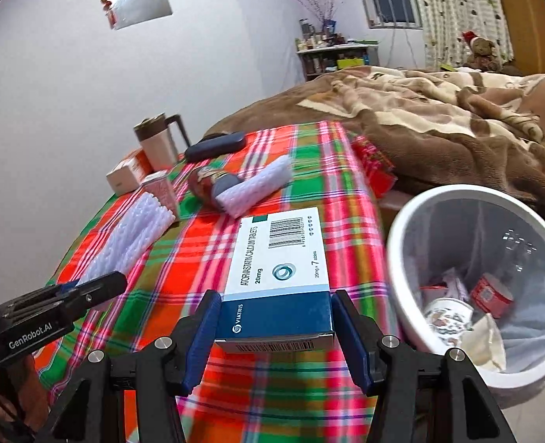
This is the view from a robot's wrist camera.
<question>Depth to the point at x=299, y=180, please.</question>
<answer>~33.5 cm.</answer>
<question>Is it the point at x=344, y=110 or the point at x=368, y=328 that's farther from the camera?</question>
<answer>The point at x=344, y=110.</answer>
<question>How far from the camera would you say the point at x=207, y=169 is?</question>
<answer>~33.2 cm.</answer>
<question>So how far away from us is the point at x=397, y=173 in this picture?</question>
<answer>~44.3 cm.</answer>
